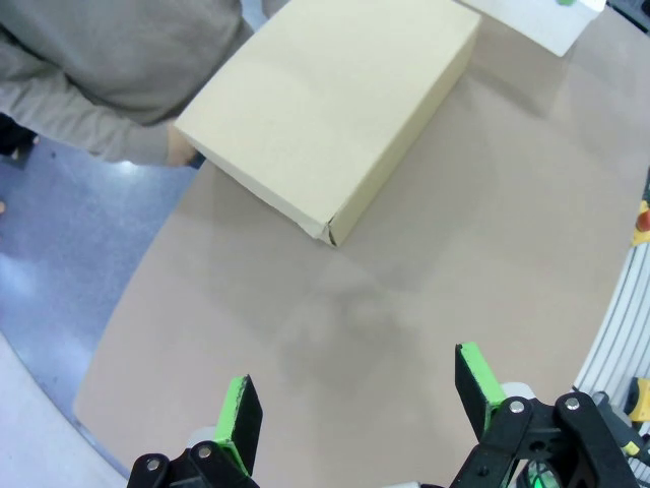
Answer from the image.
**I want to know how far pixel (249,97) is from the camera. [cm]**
36.7 cm.

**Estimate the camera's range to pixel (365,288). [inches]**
17.7 in.

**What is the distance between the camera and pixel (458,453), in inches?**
16.1 in.

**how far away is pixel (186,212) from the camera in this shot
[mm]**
479 mm.

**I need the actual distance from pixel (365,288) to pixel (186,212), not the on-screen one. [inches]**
10.4 in.

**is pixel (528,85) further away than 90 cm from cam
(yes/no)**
No.

